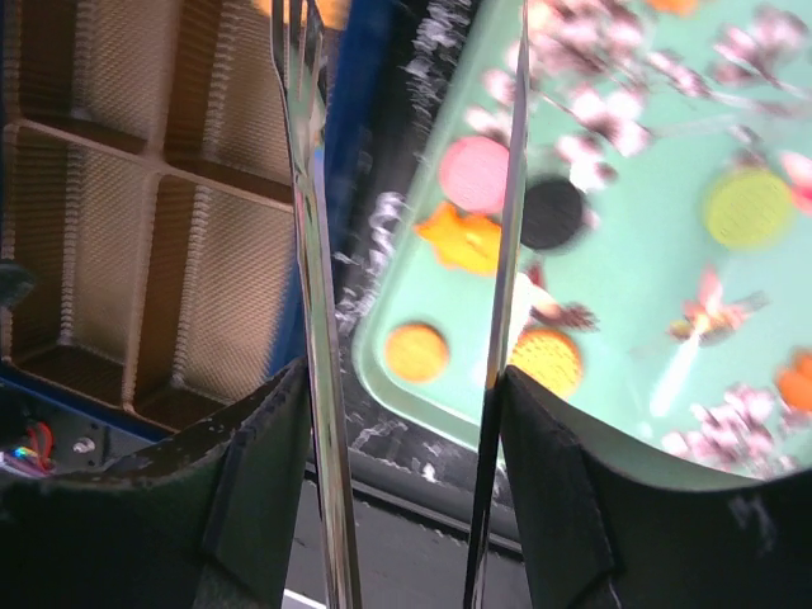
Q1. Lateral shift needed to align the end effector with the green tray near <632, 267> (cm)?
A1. 14.0 to the right

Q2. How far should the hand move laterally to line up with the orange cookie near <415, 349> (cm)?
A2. 0.5 to the right

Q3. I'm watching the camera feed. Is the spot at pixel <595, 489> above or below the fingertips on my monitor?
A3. below

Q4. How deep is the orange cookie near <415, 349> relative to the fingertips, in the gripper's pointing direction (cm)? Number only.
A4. 12.2

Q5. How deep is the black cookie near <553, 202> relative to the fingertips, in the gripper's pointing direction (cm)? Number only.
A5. 15.7

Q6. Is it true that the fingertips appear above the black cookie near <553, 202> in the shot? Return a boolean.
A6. false

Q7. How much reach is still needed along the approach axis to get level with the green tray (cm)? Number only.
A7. 13.6

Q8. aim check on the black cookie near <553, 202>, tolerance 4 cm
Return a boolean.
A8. false

